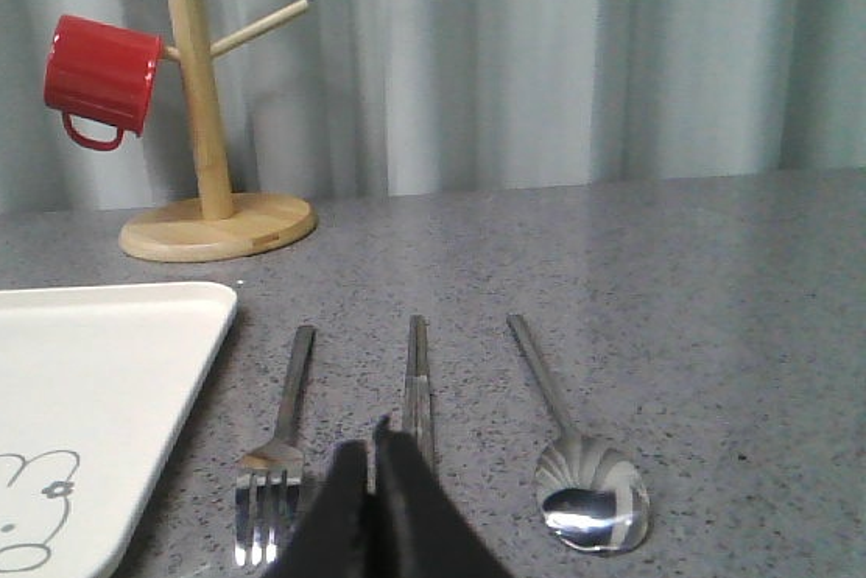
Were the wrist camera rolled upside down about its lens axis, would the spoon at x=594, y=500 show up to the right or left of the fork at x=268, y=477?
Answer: left
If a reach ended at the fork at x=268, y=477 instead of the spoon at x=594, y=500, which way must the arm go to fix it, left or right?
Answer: right
